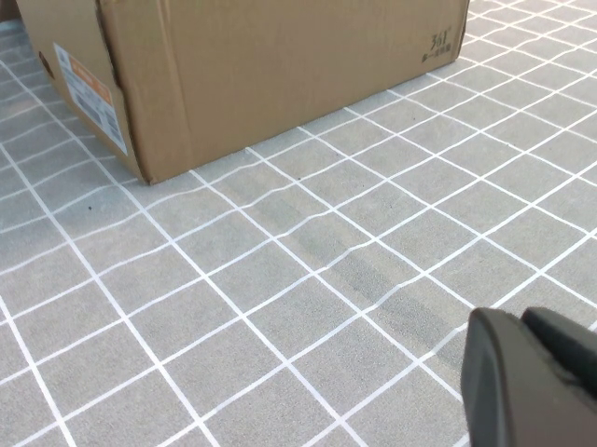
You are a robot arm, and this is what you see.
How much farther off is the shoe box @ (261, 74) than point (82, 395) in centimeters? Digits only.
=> 13.4
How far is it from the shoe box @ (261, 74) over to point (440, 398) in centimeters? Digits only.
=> 25.0
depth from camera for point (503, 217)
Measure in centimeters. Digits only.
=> 34.6
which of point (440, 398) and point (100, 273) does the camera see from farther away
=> point (100, 273)
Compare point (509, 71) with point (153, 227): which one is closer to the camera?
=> point (153, 227)
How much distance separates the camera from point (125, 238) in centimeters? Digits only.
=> 34.6
